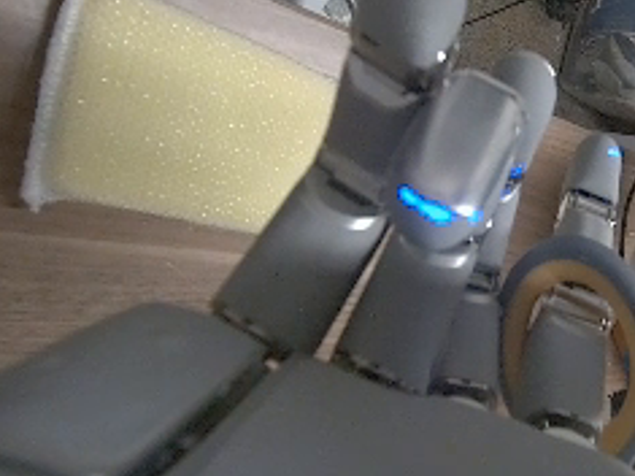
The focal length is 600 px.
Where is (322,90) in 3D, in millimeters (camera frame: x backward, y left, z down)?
(-287, -5, -61)

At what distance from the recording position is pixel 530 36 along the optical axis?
56.43 inches

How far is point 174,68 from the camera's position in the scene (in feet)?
0.840

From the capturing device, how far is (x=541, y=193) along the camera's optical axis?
0.394m

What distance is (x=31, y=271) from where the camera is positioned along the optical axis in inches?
10.61

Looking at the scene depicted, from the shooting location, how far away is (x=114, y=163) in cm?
26.0

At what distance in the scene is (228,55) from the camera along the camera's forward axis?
0.862 feet

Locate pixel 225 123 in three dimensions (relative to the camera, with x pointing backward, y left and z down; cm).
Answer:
(-27.0, 3.2, -4.2)

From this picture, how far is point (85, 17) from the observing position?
0.246 meters

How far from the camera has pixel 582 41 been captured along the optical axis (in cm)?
145.2

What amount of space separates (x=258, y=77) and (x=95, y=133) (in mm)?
61

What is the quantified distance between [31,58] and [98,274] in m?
0.076

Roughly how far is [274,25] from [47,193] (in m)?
0.107

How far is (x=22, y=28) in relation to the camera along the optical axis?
0.252 metres

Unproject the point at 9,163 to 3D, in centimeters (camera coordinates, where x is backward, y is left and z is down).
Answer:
(-25.9, 9.9, -2.3)
